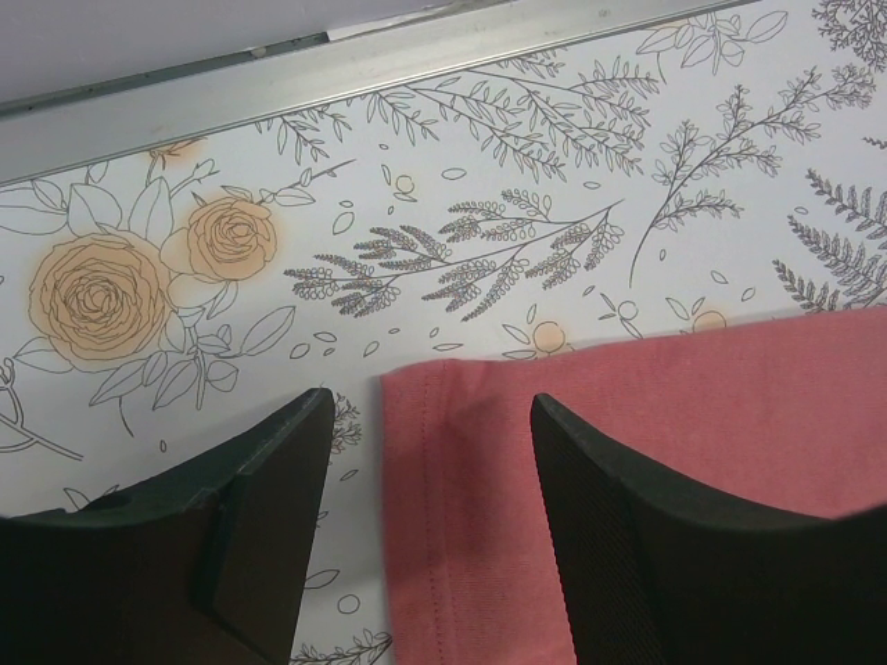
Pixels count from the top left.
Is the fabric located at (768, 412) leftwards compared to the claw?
No

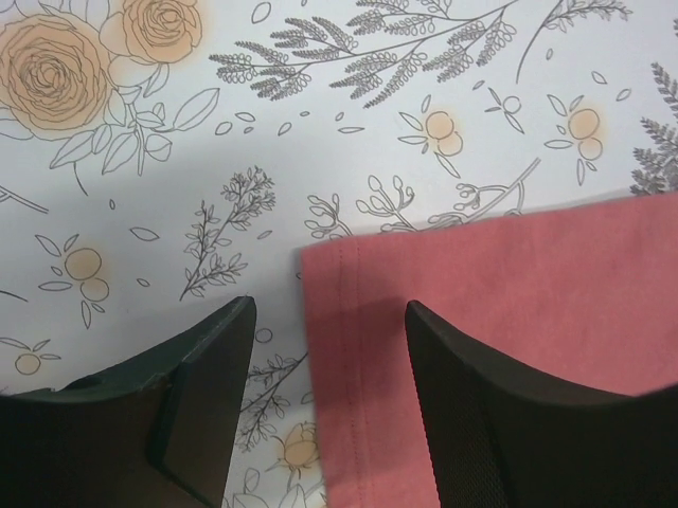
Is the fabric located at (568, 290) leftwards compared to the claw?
No

